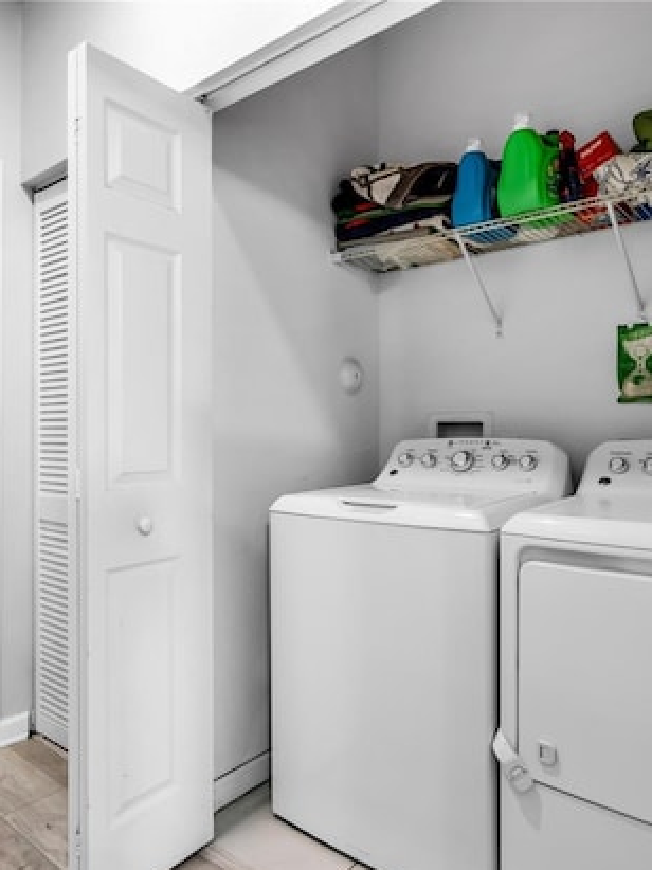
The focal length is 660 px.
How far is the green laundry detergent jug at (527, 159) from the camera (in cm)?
186.1
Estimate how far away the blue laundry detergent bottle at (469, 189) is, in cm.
198.8
